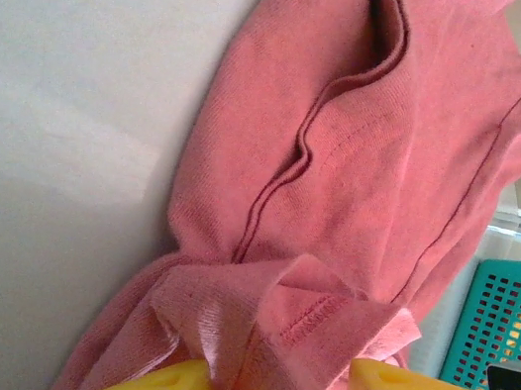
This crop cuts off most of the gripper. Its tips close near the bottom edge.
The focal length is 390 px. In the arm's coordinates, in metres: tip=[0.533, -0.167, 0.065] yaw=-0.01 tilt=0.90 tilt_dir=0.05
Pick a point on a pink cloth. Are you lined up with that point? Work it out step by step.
Pink cloth: at (362, 135)
Where the gripper would land if it went straight down: (279, 378)
Gap right in the picture ≈ 0.065 m
Gap up in the picture ≈ 0.048 m
Picture right, in the arm's axes = (cos(yaw), sin(yaw)) = (cos(-0.01), sin(-0.01)) = (1.000, -0.010)
Picture up, in the arm's axes = (-sin(yaw), cos(yaw)) = (0.010, 1.000)
Move = gap right * picture right + gap up * picture up = 0.065 * (1.000, -0.010) + 0.048 * (0.010, 1.000) = (0.065, 0.047) m
Goal = tip + move = (0.533, -0.167) + (0.065, 0.047) = (0.598, -0.120) m
Distance to move = sqrt(0.065^2 + 0.047^2) = 0.080 m
Lined up (within 0.02 m)? 0.080 >= 0.02, so no
